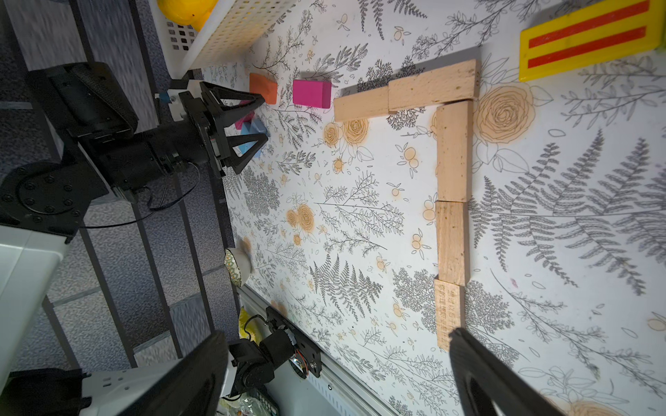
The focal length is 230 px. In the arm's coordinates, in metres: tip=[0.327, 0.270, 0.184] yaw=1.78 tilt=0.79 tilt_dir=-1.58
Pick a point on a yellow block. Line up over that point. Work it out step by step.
Yellow block: at (583, 39)
Going straight down, the gripper lands at: (471, 227)
Offset right in the picture: about 0.043 m
Offset up in the picture: about 0.125 m
Picture right, in the arm's axes = (cos(yaw), sin(yaw)) = (cos(1.78), sin(1.78)) = (-0.208, 0.978)
Picture up, in the arm's axes = (-sin(yaw), cos(yaw)) = (-0.978, -0.208)
Move = offset right * picture right + offset up * picture up = 0.043 * (-0.208, 0.978) + 0.125 * (-0.978, -0.208) = (-0.131, 0.016) m
Target = tip + move = (0.327, 0.270) + (-0.131, 0.016) = (0.196, 0.286) m
Distance to move = sqrt((-0.131)^2 + 0.016^2) = 0.132 m
Lined up before moving (within 0.02 m)? 0.132 >= 0.02, so no
